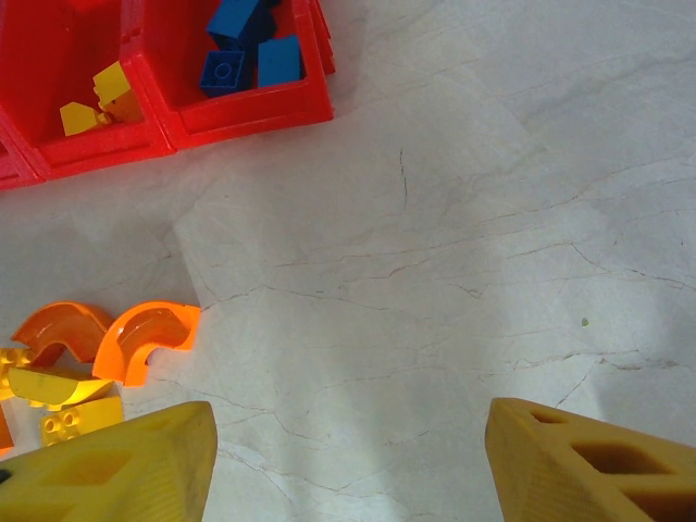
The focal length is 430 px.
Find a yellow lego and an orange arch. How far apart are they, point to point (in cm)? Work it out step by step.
Yellow lego: at (54, 388), depth ≈ 29.0 cm
Orange arch: at (153, 325), depth ≈ 30.6 cm
Difference in the image plane ≈ 7.4 cm
Depth difference = 30.6 - 29.0 = 1.6 cm
Straight-line distance = sqrt(difference in the image plane^2 + depth difference^2) = sqrt(7.4^2 + 1.6^2) = 7.6 cm
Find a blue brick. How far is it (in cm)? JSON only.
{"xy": [278, 54], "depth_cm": 30.2}
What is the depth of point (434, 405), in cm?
25.8
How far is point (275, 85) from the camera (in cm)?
28.1
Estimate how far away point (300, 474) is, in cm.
26.9
